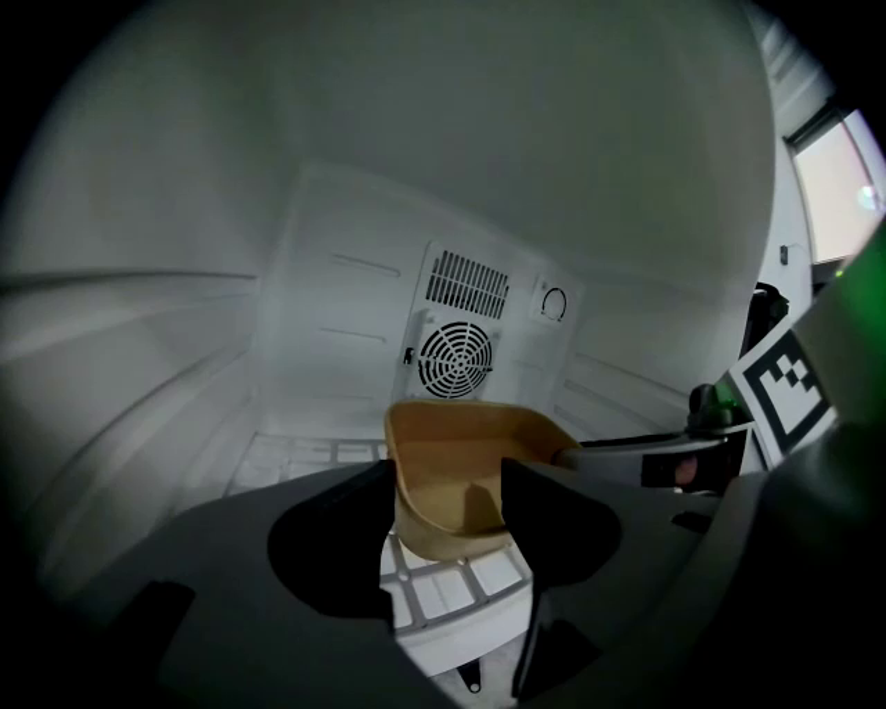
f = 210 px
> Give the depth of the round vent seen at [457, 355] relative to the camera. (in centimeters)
It's roughly 19.6 centimeters from the lens.
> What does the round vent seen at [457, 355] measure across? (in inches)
Maybe 3.0 inches.
